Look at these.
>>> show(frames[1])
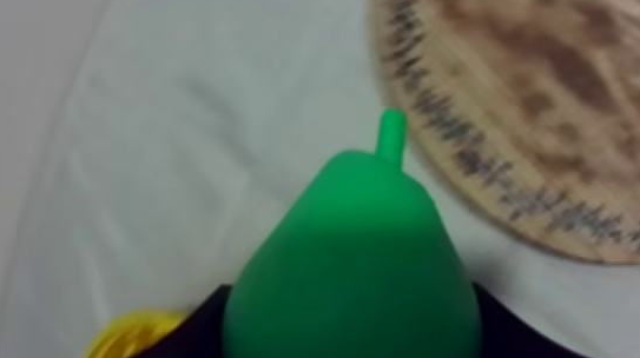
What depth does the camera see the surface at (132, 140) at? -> 382 mm
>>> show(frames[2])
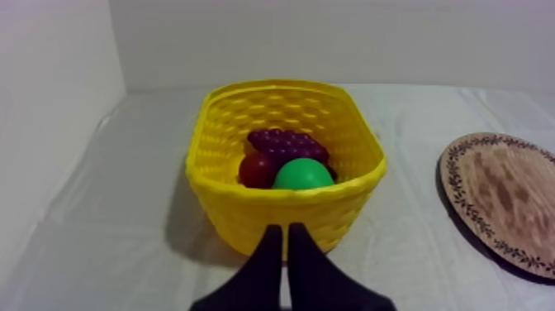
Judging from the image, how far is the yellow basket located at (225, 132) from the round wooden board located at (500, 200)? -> 397 mm
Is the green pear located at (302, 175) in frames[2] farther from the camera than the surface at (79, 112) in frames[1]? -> no
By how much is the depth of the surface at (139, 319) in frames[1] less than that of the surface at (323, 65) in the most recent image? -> 412 mm
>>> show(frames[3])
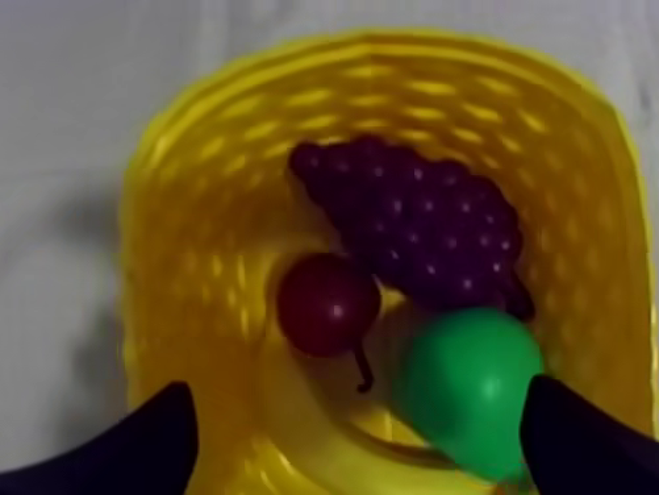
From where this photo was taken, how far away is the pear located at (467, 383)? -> 211 mm
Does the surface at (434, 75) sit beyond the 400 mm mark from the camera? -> no
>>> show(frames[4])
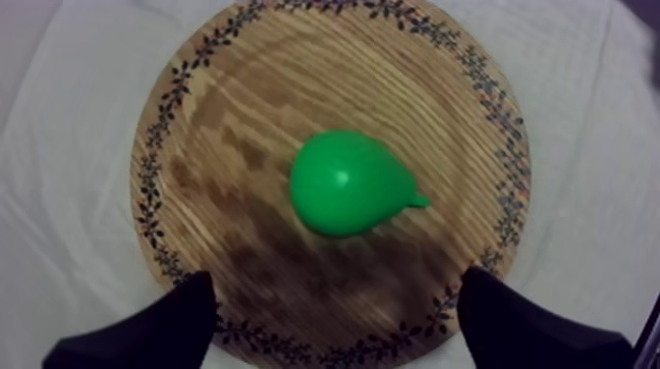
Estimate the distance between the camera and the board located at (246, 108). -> 313 mm
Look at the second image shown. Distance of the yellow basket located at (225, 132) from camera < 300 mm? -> no
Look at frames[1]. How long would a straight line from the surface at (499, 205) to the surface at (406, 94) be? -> 93 mm
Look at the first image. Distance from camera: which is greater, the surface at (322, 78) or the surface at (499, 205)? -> the surface at (322, 78)
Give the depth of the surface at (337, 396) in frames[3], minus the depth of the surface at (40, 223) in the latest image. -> -104 mm
